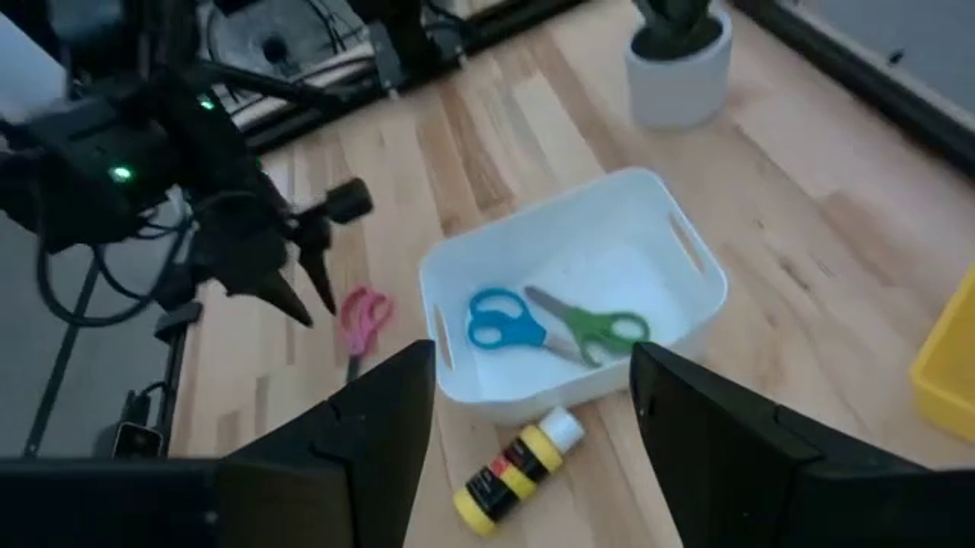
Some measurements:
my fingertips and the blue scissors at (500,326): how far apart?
About 313 mm
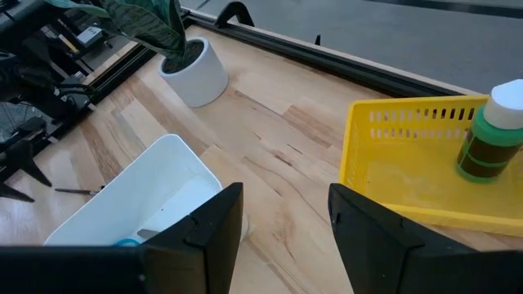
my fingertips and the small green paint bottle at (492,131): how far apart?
About 179 mm
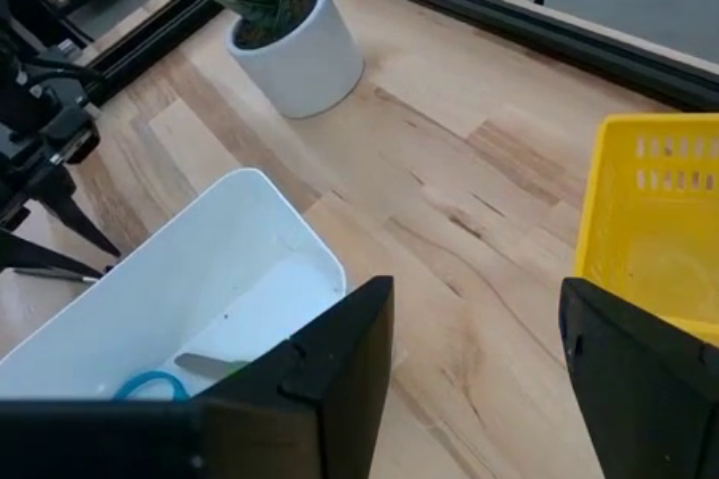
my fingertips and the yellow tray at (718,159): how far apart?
About 216 mm
